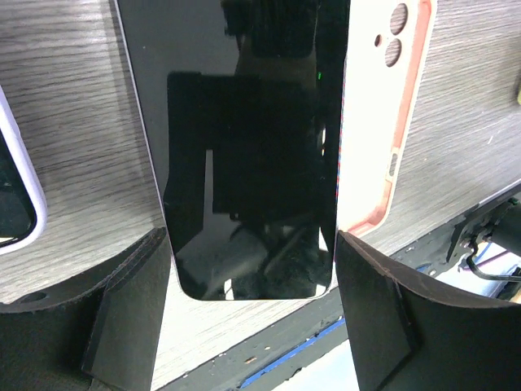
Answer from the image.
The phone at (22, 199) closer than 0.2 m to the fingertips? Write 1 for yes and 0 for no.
1
